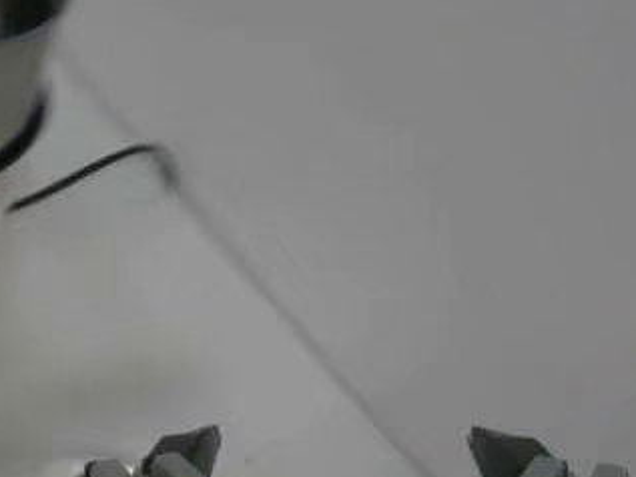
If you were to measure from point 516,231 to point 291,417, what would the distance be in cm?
20.4

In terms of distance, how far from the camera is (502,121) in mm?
450

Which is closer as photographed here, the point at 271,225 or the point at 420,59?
the point at 420,59

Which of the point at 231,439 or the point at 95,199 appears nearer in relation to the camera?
the point at 231,439

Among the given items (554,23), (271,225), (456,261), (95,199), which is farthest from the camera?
(271,225)

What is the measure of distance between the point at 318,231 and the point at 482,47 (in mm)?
202

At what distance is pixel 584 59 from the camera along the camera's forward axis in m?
0.41

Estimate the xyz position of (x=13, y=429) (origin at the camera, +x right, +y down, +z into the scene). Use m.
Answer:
(-0.173, 0.109, 0.369)

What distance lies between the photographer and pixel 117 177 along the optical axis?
1.860 feet

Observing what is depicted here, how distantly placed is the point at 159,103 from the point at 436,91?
0.30m

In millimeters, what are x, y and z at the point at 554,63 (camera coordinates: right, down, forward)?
(147, -109, 423)

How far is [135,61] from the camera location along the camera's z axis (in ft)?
2.21

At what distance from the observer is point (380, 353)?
21.57 inches

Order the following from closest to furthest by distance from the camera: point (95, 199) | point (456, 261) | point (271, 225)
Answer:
point (456, 261) < point (95, 199) < point (271, 225)

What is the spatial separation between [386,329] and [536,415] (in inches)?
5.52

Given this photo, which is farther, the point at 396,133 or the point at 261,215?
the point at 261,215

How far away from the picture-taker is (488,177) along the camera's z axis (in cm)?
46.1

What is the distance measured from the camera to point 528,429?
457mm

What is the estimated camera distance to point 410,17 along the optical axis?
1.606 feet

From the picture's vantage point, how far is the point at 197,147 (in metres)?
0.64

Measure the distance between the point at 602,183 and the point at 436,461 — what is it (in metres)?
0.25

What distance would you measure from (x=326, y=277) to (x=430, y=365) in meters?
0.12

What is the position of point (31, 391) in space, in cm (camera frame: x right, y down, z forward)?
(-17.2, 9.2, 39.2)
